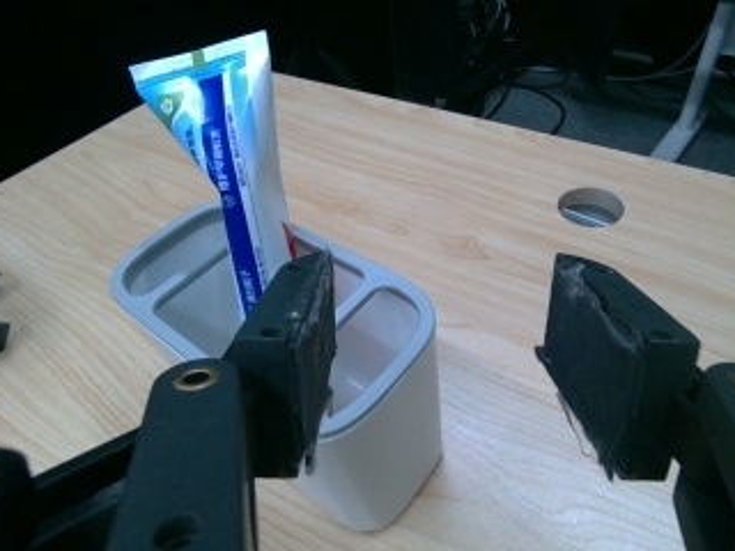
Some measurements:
[request] Any toothpaste tube in view?
[reply] Yes
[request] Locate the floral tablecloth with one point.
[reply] The camera can't see the floral tablecloth from here.
